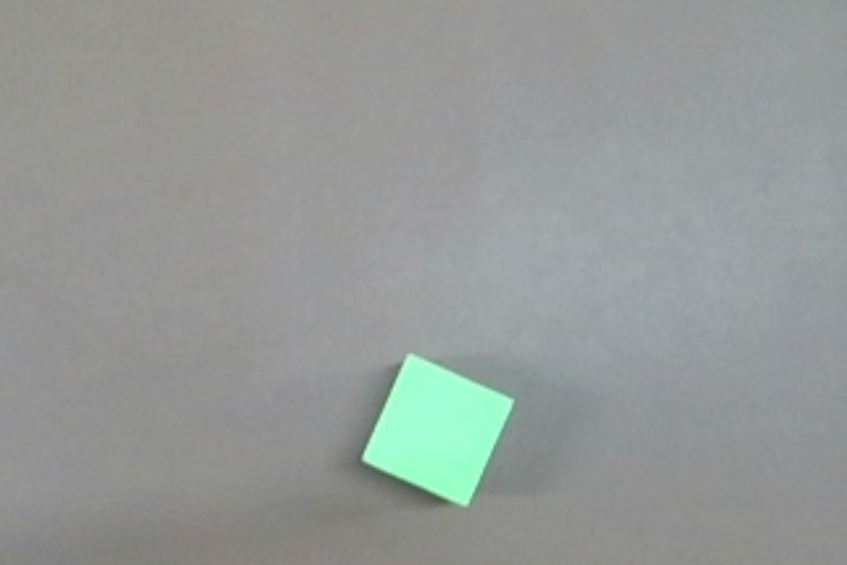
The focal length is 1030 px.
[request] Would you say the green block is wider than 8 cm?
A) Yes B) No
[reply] B
